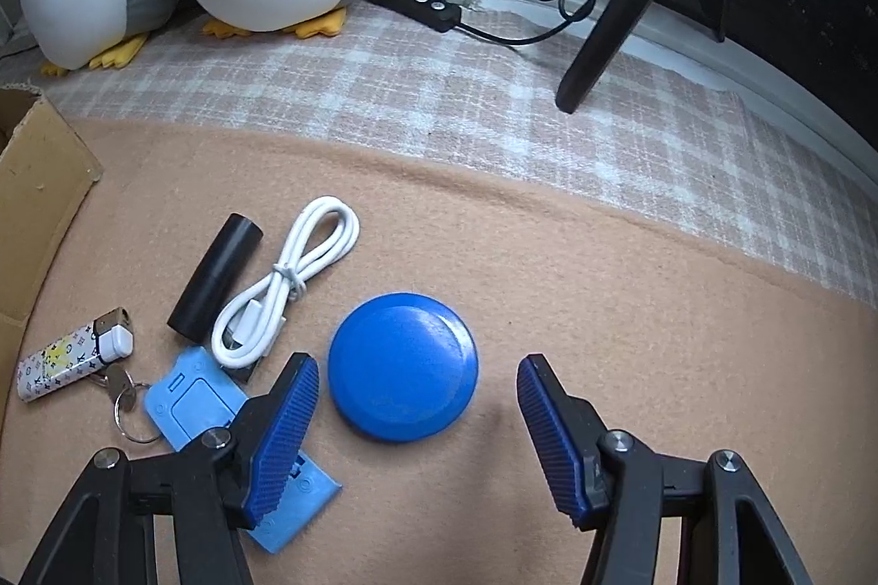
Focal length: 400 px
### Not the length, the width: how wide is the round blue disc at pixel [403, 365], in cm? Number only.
4.9

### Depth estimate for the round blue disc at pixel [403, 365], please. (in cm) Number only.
12.4

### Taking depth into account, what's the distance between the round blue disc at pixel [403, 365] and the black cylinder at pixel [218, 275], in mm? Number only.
76

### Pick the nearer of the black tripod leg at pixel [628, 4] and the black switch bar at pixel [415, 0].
black tripod leg

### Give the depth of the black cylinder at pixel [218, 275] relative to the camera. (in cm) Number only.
13.7

